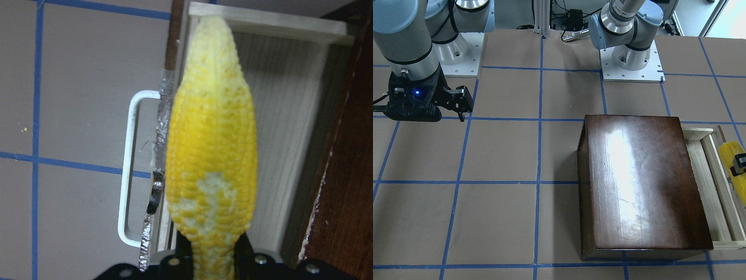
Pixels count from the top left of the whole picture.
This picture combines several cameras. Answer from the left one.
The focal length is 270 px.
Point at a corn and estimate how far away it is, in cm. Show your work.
Location: (210, 169)
Edges: (167, 146), (256, 149)
Span in pixels = √((256 - 167)² + (149 - 146)²) = 89 px
Physical span ≈ 4.2 cm
Distance from the camera = focal length · physical span / span in pixels = 270 · 4.2 / 89 = 12.7 cm
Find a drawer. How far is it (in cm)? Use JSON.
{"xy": [285, 145], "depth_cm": 25.5}
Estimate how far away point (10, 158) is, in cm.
42.7
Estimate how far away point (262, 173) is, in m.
0.264
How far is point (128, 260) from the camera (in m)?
0.457
